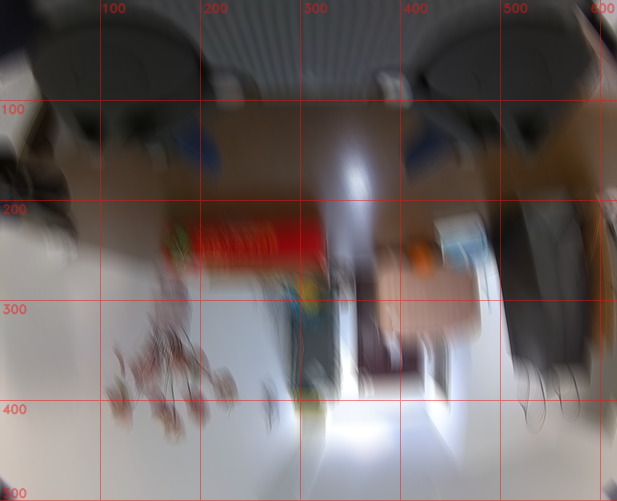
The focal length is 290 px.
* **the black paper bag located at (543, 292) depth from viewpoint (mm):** 356
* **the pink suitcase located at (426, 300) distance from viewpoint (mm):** 748
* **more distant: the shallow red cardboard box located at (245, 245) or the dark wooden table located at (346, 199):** shallow red cardboard box
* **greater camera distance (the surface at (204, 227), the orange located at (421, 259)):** orange located at (421, 259)
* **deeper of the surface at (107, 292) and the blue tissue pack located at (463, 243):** surface at (107, 292)
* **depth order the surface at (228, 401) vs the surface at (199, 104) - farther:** surface at (228, 401)
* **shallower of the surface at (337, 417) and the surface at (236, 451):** surface at (236, 451)
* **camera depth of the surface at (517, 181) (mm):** 339
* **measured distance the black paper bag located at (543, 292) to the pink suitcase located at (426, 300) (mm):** 404
